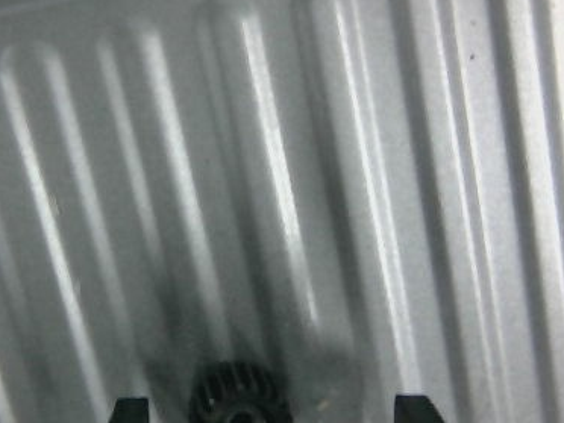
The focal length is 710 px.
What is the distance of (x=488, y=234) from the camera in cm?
16.3

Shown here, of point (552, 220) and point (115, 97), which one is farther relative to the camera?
point (552, 220)

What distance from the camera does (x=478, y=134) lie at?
0.514 feet

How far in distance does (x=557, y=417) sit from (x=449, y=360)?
3.2 centimetres

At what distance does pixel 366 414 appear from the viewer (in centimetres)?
16.8

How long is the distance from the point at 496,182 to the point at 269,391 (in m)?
0.068

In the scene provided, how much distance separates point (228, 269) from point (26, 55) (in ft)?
0.202

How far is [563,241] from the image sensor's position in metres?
0.166

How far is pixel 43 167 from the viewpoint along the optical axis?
0.467ft

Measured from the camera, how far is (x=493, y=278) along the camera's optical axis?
165 millimetres

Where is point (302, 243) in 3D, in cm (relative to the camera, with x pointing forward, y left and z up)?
(15.6, -0.4, -0.7)

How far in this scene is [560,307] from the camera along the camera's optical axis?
0.170 metres

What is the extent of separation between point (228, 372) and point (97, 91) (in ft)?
0.219

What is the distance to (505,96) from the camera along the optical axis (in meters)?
0.156

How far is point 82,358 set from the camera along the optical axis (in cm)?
15.3

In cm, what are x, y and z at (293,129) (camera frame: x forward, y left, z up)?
(14.9, -0.2, 1.7)

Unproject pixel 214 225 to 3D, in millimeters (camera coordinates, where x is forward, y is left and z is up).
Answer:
(151, 15, -3)

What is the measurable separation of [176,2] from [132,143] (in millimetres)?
30

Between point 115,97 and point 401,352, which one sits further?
point 401,352

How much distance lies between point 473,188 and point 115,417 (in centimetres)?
9.1
